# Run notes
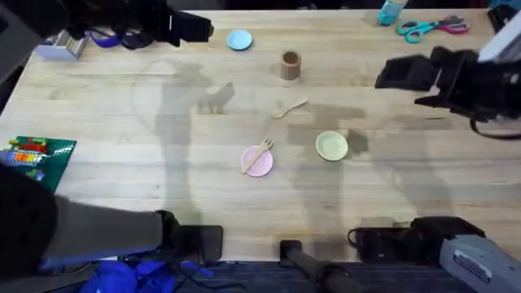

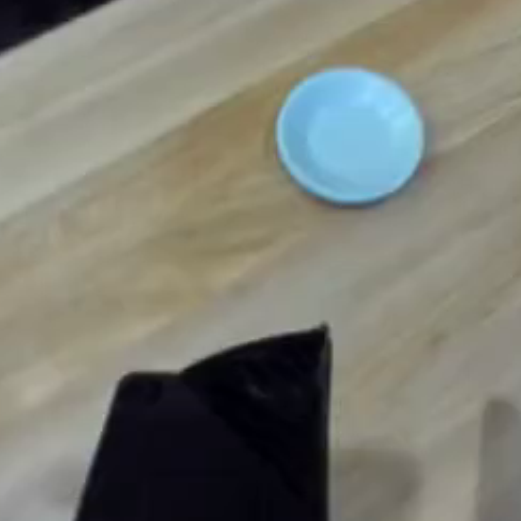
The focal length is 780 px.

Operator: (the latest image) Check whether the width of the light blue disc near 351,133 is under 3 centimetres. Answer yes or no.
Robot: no
